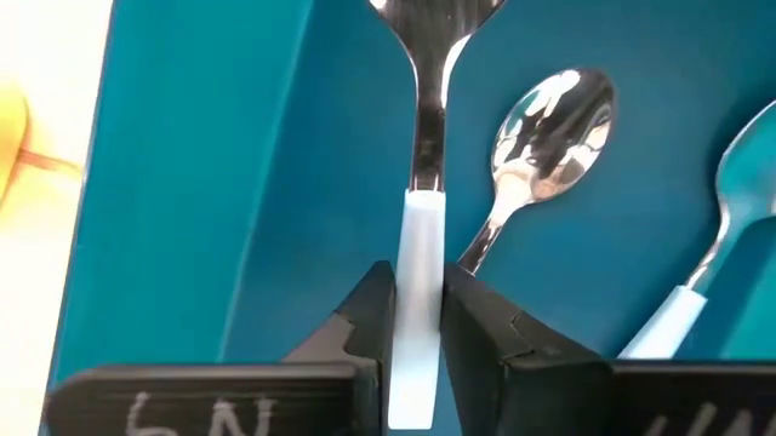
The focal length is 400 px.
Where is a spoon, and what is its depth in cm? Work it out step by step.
Location: (555, 127)
Endpoints: (497, 135), (556, 194)
Apparent size = √((556 − 497)² + (194 − 135)²) = 83 px
Real size ≈ 2.5 cm
Depth = focal length × real size / apparent size = 400 × 2.5 / 83 = 12.0 cm
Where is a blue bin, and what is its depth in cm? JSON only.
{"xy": [240, 218], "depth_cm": 13.8}
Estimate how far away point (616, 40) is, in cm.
11.8
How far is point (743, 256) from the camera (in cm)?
11.8
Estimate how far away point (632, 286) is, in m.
0.127
